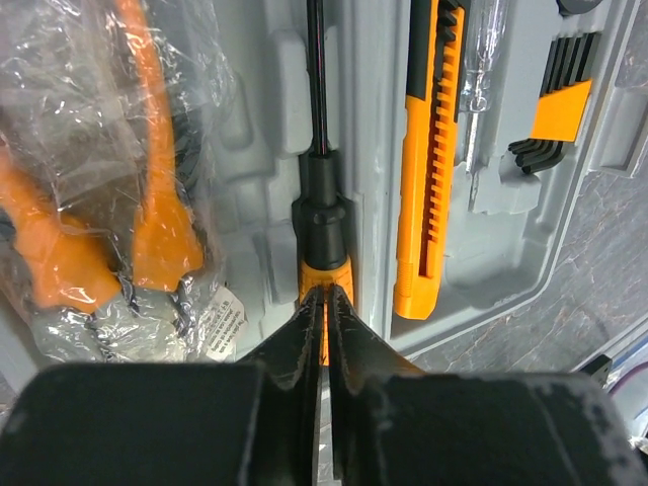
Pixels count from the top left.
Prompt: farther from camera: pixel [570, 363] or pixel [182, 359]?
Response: Pixel [570, 363]

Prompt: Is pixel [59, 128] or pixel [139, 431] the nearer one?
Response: Pixel [139, 431]

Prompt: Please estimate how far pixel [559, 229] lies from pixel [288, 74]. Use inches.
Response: 7.2 in

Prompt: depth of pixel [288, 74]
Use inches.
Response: 4.6 in

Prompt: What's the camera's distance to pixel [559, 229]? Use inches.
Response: 8.8 in

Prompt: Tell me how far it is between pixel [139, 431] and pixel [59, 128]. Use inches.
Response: 3.3 in

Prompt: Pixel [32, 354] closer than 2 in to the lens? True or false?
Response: False

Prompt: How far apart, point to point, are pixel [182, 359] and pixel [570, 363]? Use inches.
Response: 15.6 in

